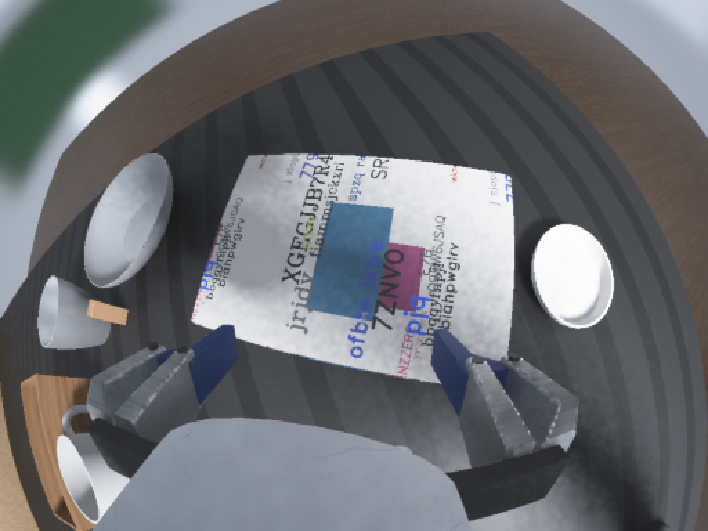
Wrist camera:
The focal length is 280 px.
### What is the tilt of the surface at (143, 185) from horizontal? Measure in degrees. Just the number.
39

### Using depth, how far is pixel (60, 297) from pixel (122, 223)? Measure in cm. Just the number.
14.2

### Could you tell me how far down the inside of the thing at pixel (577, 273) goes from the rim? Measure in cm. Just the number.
1.3

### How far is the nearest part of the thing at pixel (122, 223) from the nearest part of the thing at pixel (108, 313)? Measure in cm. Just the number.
1.5

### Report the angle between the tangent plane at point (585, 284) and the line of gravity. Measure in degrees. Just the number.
90

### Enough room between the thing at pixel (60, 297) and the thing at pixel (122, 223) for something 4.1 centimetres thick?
No.

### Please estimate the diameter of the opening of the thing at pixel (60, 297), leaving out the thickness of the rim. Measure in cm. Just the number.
7.9

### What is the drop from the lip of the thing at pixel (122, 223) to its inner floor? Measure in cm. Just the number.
4.3

